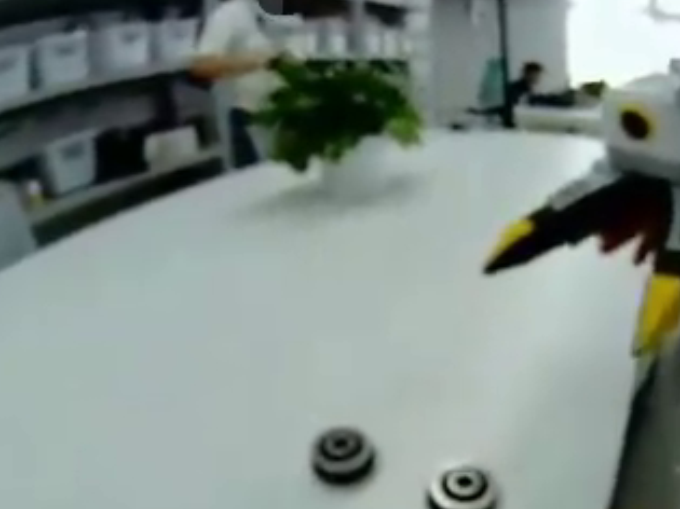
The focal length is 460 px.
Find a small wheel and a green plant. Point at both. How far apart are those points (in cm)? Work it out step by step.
Small wheel: at (342, 456), depth ≈ 29.1 cm
Green plant: at (327, 106), depth ≈ 80.8 cm
Gap across the image ≈ 50.1 cm
Depth gap = 80.8 − 29.1 = 51.7 cm
Distance = √(gap across the image² + depth gap²) = √(50.1² + 51.7²) = 72.0 cm
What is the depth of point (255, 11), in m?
1.440
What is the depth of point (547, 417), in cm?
33.3
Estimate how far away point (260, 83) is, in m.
1.515
